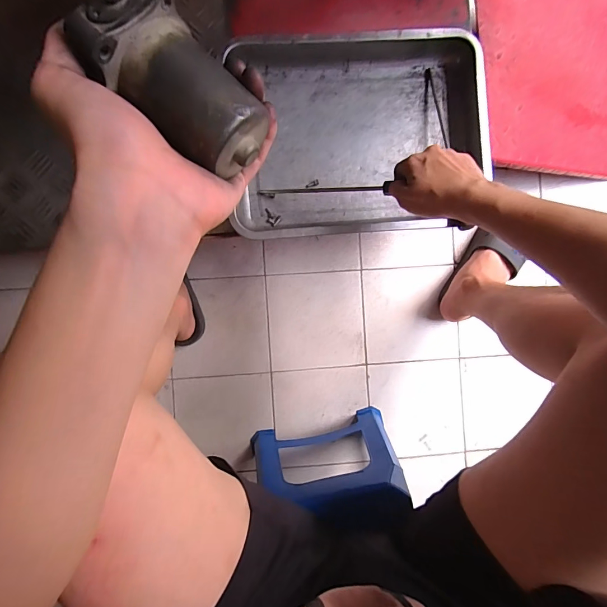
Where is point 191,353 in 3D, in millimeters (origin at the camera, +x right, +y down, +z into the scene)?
(-227, 101, 727)

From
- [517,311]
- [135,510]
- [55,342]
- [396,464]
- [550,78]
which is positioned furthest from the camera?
[550,78]

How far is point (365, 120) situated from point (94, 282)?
0.533 metres

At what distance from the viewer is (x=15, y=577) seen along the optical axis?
0.562 ft

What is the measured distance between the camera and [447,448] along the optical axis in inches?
30.05

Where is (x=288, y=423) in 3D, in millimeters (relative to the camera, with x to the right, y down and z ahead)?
(-31, 247, 739)

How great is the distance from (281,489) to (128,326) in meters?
0.443

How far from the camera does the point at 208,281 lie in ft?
2.393

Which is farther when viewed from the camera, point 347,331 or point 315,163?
point 347,331

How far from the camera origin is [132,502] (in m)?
0.233

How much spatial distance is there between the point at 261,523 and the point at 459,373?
566 millimetres

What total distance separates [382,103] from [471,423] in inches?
25.63

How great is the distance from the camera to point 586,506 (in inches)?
11.11

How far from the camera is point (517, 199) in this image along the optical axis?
0.313 meters

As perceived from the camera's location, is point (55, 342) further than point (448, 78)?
No

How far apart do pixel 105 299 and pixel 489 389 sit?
2.560 feet

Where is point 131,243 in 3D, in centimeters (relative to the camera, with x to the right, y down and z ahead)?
(-7.8, -2.7, 16.2)

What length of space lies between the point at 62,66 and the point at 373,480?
1.844ft

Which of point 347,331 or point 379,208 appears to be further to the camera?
point 347,331

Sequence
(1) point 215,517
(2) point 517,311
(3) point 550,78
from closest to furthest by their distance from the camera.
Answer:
(1) point 215,517 < (2) point 517,311 < (3) point 550,78

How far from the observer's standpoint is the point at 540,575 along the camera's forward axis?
30.1 centimetres

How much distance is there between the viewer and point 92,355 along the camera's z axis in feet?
0.550

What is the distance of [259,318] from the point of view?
74.2 cm
